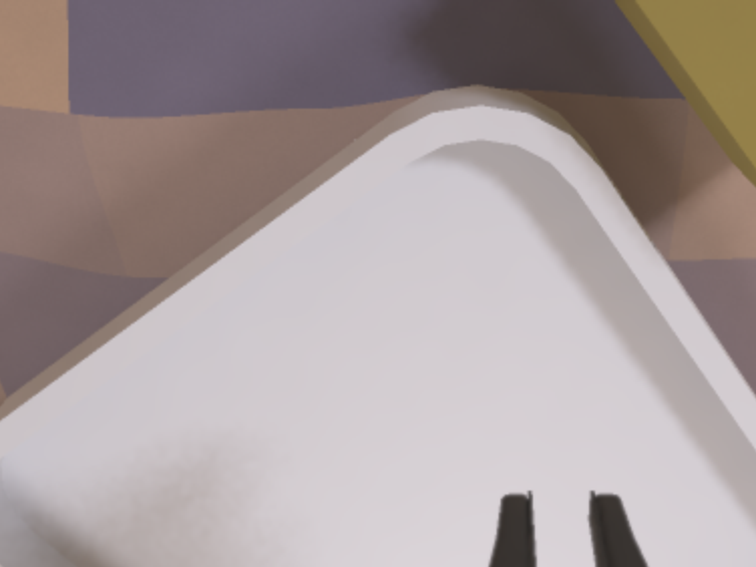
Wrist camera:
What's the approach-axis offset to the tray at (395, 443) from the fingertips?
10.7cm in the pointing direction.
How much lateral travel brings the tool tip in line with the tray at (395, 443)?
Roughly 3.6cm to the left for the tray at (395, 443).
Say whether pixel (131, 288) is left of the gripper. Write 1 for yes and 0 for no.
1
